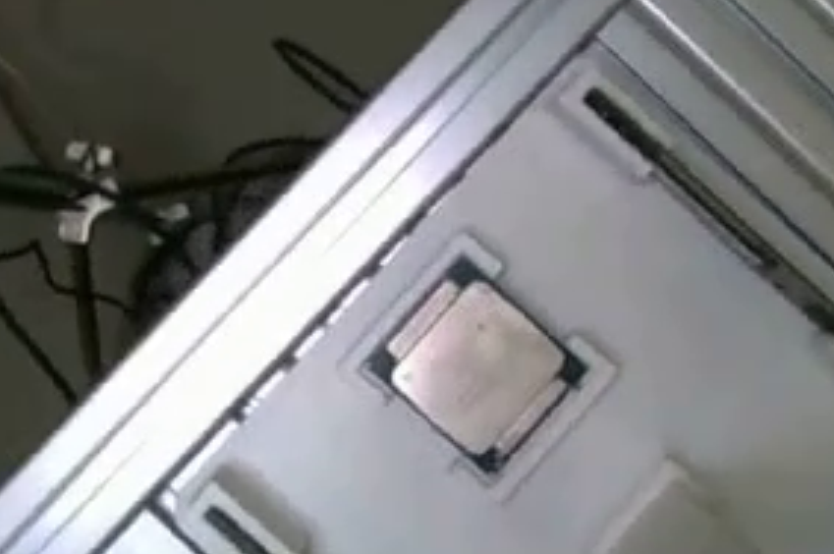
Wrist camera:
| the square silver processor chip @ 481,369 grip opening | 52 millimeters |
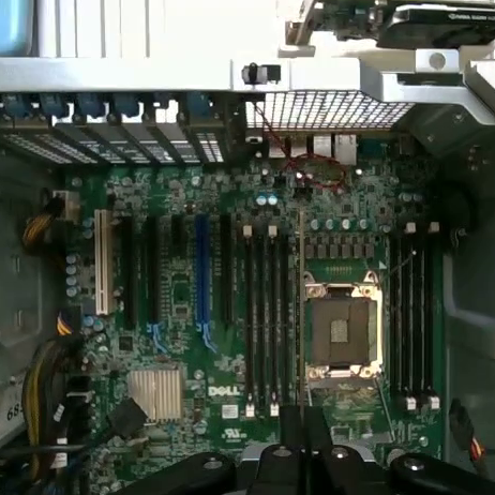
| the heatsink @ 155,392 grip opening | 44 millimeters |
